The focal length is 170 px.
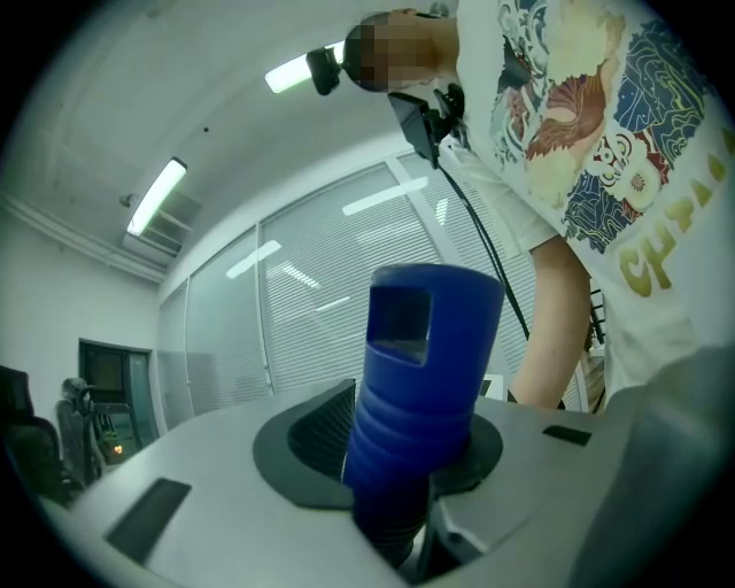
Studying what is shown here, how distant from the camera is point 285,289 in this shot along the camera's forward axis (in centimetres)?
119.7

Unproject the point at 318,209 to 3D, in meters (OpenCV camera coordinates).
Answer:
(-0.439, -0.714, 1.329)

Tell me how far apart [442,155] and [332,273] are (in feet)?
4.482

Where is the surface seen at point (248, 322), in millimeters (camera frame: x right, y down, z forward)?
(-970, 215, 1199)

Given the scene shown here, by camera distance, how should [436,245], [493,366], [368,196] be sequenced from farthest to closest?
[368,196] > [436,245] > [493,366]

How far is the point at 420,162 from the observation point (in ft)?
3.993

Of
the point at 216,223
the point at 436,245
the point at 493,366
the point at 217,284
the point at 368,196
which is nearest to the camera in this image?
the point at 493,366

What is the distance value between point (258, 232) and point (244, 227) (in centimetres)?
32.7

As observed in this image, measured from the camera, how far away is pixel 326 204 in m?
1.319

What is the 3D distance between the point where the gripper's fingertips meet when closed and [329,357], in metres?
0.972

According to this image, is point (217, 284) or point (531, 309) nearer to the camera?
point (531, 309)

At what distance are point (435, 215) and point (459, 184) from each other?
1.213ft

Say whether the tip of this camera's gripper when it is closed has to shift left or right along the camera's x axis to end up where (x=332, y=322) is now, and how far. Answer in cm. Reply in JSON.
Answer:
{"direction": "left", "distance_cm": 24.6}

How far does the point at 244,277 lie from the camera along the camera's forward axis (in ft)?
4.398

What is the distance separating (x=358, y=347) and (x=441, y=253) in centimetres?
73.6

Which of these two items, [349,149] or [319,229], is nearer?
[319,229]

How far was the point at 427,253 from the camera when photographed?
1007 mm

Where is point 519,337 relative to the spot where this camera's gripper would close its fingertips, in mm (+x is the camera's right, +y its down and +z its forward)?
(771, 168, 627)

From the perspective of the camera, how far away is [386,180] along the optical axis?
4.069 ft

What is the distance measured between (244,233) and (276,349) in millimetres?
1272

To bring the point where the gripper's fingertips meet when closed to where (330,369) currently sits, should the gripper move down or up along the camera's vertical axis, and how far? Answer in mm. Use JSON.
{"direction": "down", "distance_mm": 388}

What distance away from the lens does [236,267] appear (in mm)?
1411

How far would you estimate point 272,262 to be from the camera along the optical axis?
1306mm

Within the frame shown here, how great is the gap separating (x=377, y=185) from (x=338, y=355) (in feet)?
4.204

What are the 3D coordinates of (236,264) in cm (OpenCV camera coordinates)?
(-130.9, -29.4, 142.0)

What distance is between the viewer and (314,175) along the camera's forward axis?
1479 millimetres

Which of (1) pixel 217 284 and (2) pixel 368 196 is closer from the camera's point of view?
(2) pixel 368 196
